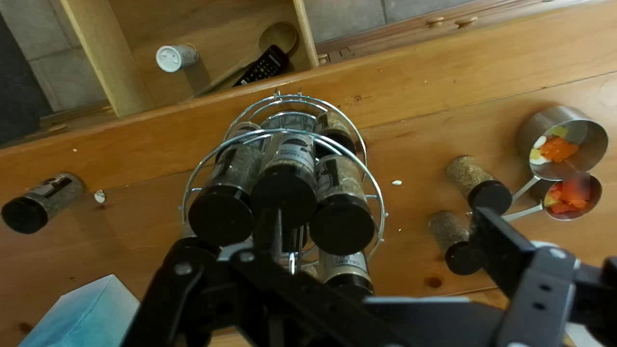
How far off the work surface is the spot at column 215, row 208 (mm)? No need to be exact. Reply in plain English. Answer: It's 238 millimetres up.
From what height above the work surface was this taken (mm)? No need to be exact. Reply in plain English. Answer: The camera is at 432 millimetres.
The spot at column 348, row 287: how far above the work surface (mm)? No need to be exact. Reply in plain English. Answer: Its height is 233 millimetres.
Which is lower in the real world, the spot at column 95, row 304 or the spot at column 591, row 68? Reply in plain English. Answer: The spot at column 591, row 68 is lower.
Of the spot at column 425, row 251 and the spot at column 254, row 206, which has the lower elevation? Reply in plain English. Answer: The spot at column 425, row 251 is lower.
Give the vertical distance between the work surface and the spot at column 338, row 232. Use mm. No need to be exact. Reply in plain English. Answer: It's 236 millimetres up.
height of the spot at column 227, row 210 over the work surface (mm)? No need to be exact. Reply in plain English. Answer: It's 238 millimetres up.
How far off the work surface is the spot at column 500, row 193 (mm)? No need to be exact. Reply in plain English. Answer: Its height is 87 millimetres.
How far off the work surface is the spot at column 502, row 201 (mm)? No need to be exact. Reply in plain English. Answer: Its height is 88 millimetres.
